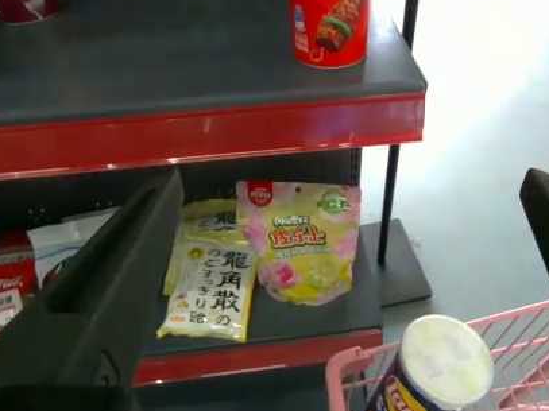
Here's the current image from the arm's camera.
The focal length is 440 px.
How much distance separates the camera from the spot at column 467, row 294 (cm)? Maybe 130.9 cm.
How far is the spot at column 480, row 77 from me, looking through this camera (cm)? That's 205.9 cm.
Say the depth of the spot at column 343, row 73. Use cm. Depth: 35.9 cm.
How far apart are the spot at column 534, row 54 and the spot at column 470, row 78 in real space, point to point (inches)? I'd say 17.6 in.
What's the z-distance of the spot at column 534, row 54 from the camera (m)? The spot at column 534, row 54 sits about 2.166 m away.
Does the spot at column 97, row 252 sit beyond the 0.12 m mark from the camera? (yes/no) No
